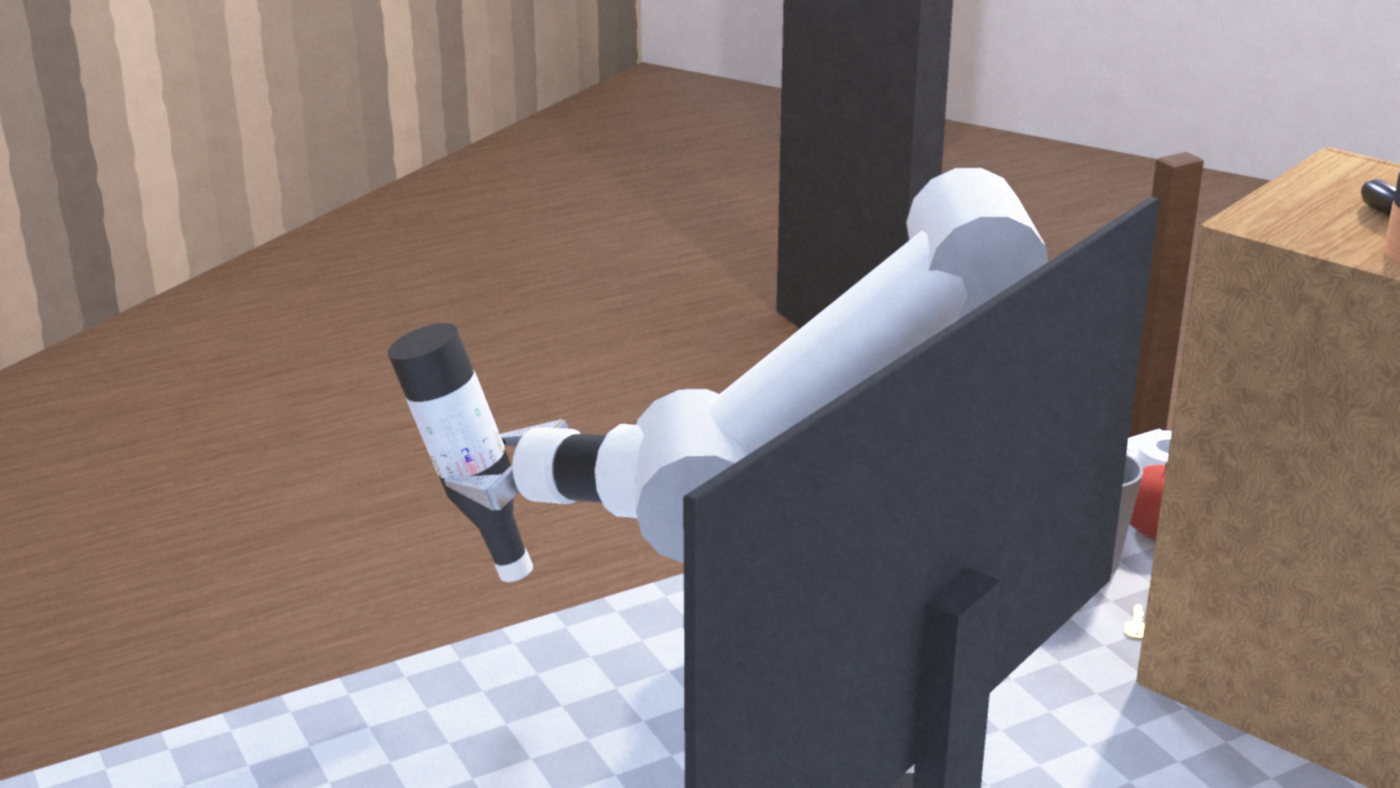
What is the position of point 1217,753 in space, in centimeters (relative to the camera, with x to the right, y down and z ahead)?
(43.0, 29.9, 148.9)

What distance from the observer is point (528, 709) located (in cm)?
154.0

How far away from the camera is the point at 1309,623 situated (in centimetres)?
143.3

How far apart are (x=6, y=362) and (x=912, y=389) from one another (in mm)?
3101

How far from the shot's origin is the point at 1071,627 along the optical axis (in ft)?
5.40

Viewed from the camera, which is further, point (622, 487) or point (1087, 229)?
point (1087, 229)

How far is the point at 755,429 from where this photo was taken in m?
1.35

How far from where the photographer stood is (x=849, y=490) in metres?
1.06

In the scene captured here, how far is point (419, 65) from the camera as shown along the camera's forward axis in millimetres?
4680

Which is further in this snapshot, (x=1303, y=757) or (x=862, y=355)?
(x=1303, y=757)

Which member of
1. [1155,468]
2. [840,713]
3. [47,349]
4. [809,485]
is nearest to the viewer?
[809,485]

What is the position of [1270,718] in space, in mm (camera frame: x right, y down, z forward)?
(475, 270, 1491)

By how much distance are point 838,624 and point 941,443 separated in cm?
13.6

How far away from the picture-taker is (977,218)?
137.6 cm

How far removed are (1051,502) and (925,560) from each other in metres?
0.18

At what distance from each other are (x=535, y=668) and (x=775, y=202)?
121.61 inches

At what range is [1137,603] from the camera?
5.516 feet
